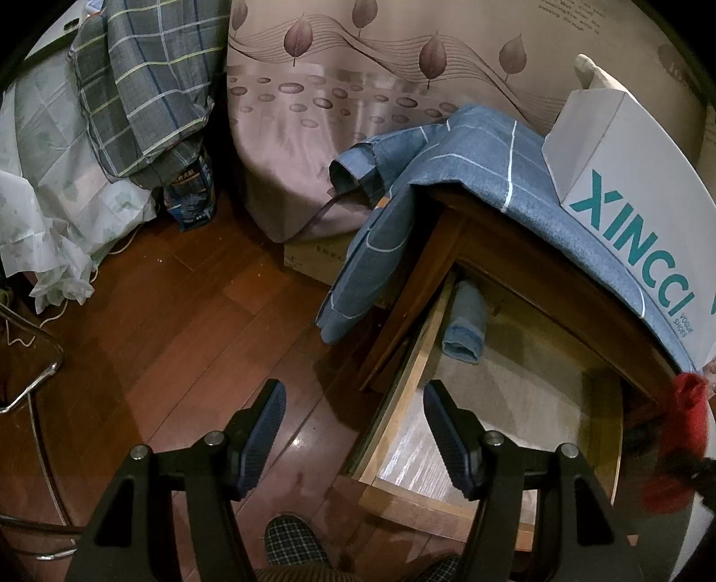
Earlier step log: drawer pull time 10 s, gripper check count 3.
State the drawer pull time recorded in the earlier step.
The drawer pull time was 10 s.
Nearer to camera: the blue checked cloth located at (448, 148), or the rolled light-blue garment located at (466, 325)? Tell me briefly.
Should be the blue checked cloth.
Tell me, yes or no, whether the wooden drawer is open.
Yes, it's open.
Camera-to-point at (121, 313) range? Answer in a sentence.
I'd say 53.0 cm.
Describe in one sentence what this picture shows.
A two-handed gripper view looks down on an open wooden drawer with a rolled blue item inside, beneath a cloth-covered table holding a white box, in a room with a reddish-brown wood floor.
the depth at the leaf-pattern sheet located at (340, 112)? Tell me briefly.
43.7 cm.
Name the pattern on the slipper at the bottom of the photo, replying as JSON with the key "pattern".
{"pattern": "checked"}
